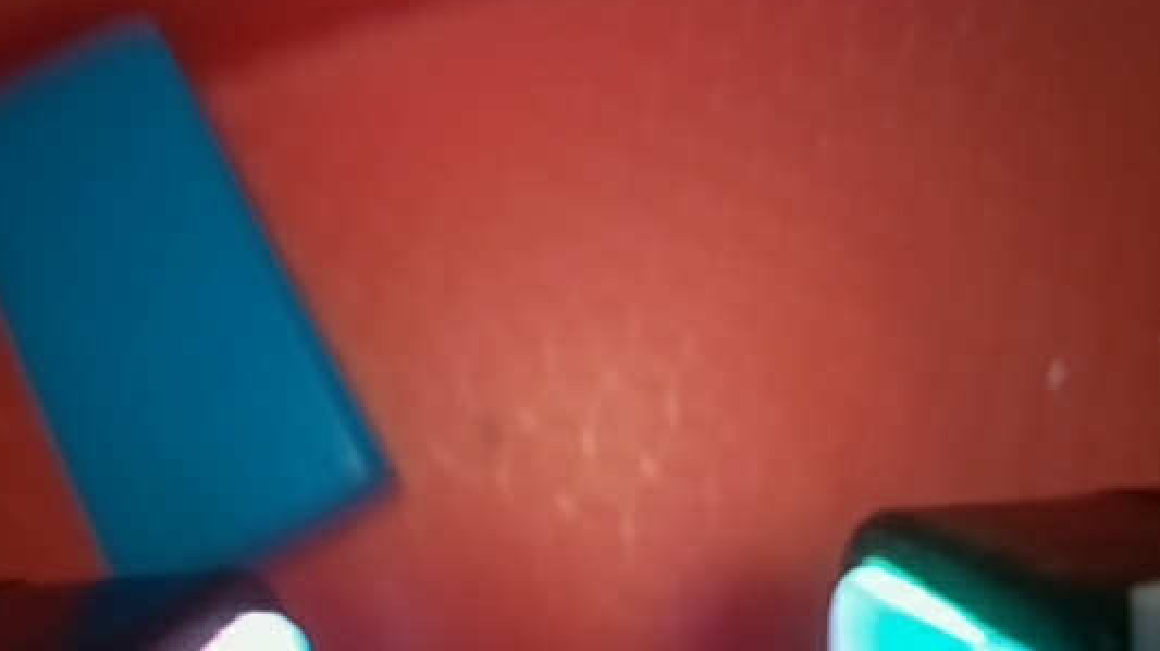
the blue block_width = 0.04 m
distance camera to the blue block = 0.09 m
